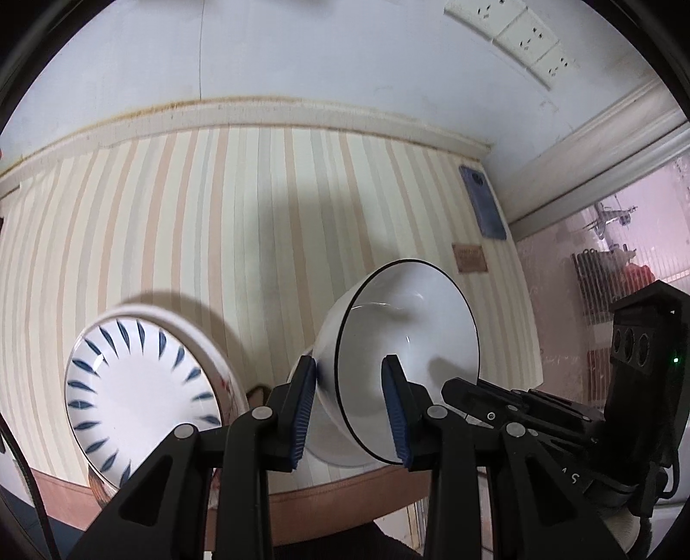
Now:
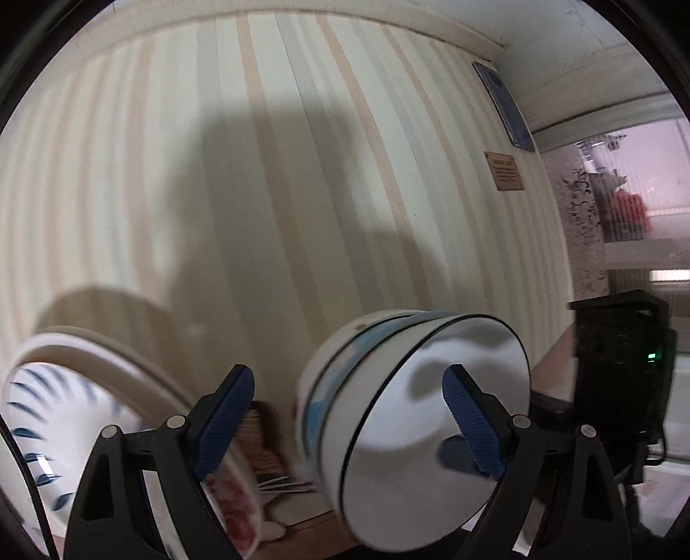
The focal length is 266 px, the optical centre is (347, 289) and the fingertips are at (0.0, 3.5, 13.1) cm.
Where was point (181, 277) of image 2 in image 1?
[237, 303]
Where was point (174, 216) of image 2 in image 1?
[237, 265]
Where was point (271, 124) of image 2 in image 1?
[298, 208]
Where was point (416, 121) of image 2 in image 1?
[395, 217]
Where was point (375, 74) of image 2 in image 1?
[370, 179]
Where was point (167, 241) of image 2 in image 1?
[231, 281]
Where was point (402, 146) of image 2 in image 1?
[382, 237]
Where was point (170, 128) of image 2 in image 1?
[239, 201]
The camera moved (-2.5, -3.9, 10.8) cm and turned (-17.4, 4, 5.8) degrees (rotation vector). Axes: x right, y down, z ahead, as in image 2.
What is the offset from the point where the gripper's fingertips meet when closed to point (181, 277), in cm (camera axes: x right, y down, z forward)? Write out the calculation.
Match in image 1: (237, 303)
Lens distortion: too large to triangulate
Estimated depth ≈ 13.4 cm
Right of the camera ≈ -9.8 cm
Down from the camera ≈ -0.8 cm
Offset = (right, down, depth) - fingertips = (-9.8, -0.8, 13.4) - (0.0, 3.5, 13.1) = (-9.8, -4.3, 0.3) cm
If I closed now, would that point be between the fingertips? no
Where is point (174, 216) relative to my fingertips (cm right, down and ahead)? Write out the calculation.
Match in image 1: (237, 265)
Lens distortion: too large to triangulate
Estimated depth ≈ 13.1 cm
Right of the camera ≈ -10.4 cm
Down from the camera ≈ -4.4 cm
Offset = (right, down, depth) - fingertips = (-10.4, -4.4, 13.1) - (0.0, 3.5, 13.1) = (-10.4, -7.9, 0.0) cm
If I closed now, would that point be between the fingertips? no
